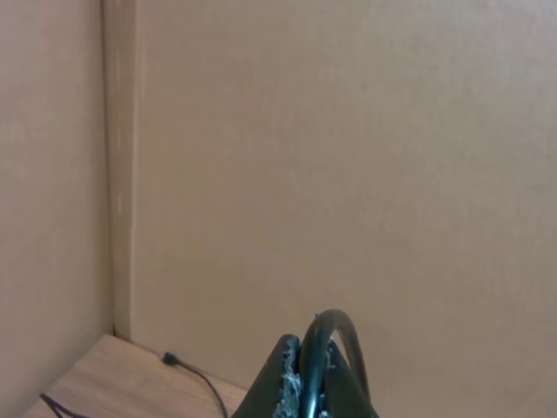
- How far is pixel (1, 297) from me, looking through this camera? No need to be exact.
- 60 cm or so.
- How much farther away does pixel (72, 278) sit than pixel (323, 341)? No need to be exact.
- Roughly 63 cm.
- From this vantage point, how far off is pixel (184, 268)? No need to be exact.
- Close to 70 cm.
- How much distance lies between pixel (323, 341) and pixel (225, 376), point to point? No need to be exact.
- Estimated: 76 cm.
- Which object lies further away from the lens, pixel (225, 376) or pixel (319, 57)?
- It would be pixel (225, 376).
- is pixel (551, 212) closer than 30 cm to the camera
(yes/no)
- No
